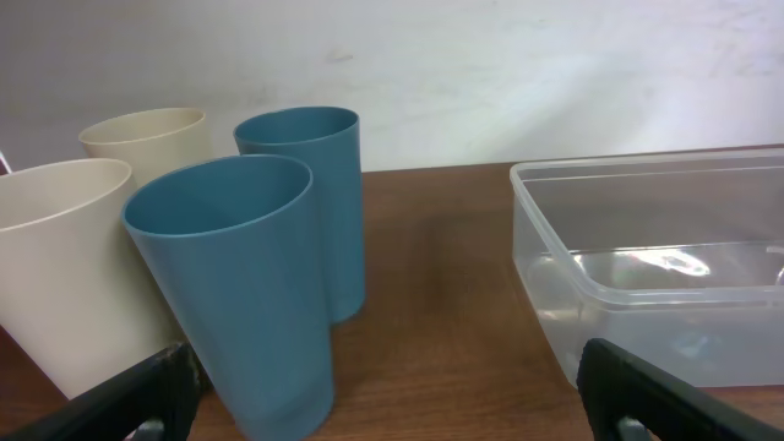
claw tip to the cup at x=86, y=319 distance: 22 cm
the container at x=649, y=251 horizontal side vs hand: Right
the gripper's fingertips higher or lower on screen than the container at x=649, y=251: Lower
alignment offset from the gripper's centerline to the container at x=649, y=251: 26 cm right, then 13 cm down
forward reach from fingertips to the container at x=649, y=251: 28 cm
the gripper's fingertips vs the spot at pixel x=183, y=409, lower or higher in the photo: Higher
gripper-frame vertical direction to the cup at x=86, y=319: Down
